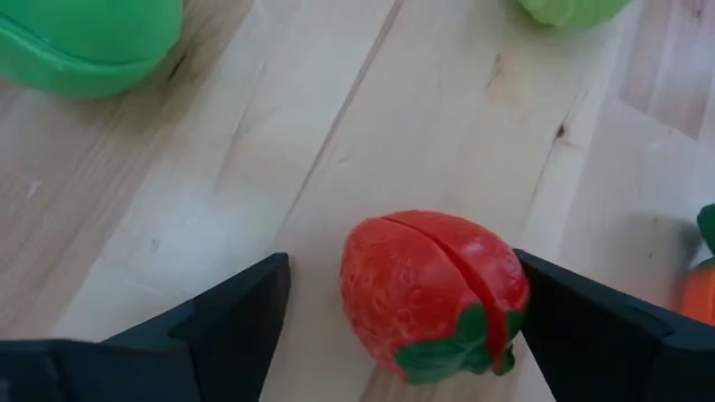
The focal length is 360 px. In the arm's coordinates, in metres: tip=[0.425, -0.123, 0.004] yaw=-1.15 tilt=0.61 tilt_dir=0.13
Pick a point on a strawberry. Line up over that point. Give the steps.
Strawberry: at (434, 293)
Where the gripper would land: (394, 267)
Offset right in the picture ≈ -0.001 m
Offset up in the picture ≈ -0.007 m
Picture right, in the arm's axes = (cos(yaw), sin(yaw)) = (cos(-1.15), sin(-1.15)) = (0.408, -0.913)
Picture up, in the arm's axes = (-sin(yaw), cos(yaw)) = (0.913, 0.408)
Move = offset right * picture right + offset up * picture up = -0.001 * (0.408, -0.913) + (-0.007) * (0.913, 0.408) = (-0.007, -0.002) m
New position = tip + move = (0.425, -0.123) + (-0.007, -0.002) = (0.418, -0.125) m
Length of the move = sqrt((-0.007)^2 + (-0.002)^2) = 0.007 m
Lined up to begin with (within 0.02 m)? 0.007 < 0.02, so yes
